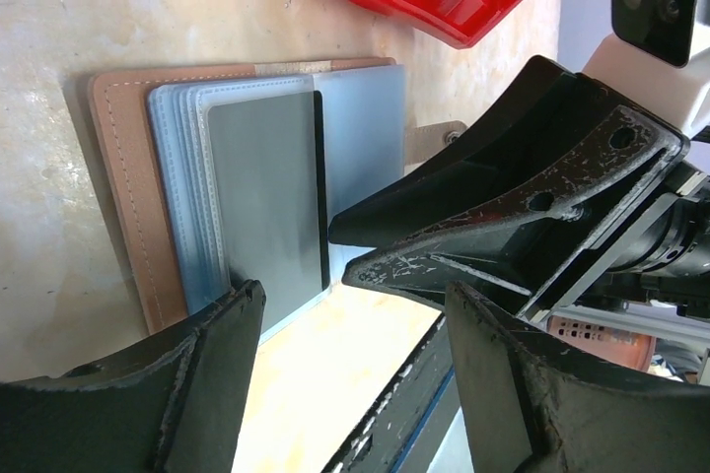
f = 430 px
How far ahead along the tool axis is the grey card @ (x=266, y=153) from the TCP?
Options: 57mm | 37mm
37mm
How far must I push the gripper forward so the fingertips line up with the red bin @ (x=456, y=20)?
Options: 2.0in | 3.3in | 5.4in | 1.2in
5.4in
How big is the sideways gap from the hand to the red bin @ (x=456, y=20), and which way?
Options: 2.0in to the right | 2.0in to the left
2.0in to the right
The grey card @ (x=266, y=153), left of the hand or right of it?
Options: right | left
left
